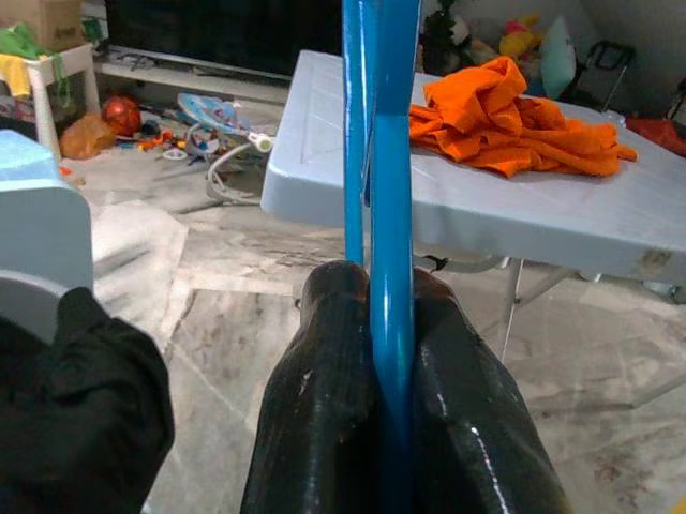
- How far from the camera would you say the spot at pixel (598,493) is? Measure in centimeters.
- 98.4 centimeters
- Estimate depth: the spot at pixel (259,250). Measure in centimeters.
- 149.6 centimeters
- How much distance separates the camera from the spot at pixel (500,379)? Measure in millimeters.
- 61 millimeters
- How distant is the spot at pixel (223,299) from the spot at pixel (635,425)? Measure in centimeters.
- 119.2 centimeters
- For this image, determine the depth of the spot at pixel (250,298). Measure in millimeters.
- 1283 millimeters
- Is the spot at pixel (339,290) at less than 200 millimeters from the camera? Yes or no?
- yes
